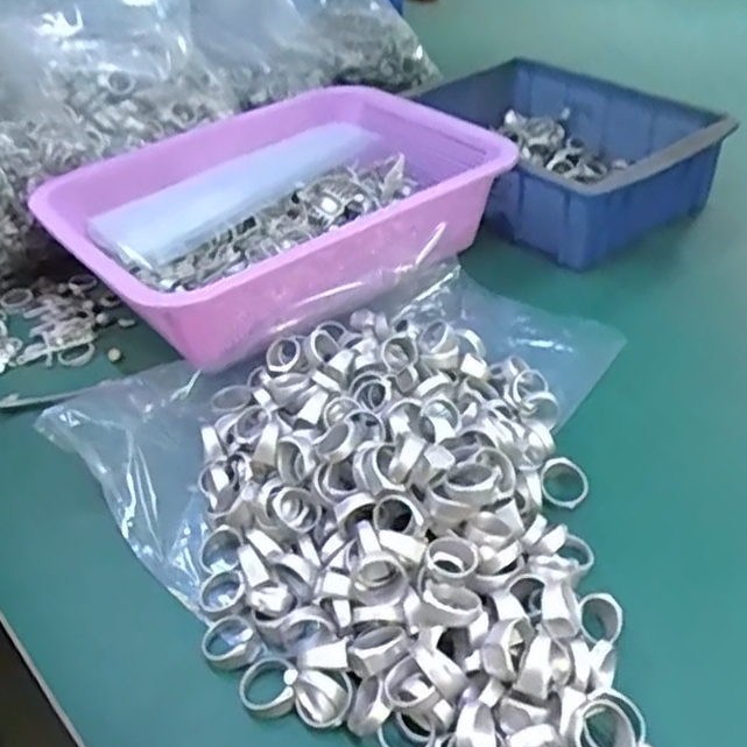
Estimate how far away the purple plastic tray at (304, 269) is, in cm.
59.8
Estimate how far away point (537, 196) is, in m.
0.64
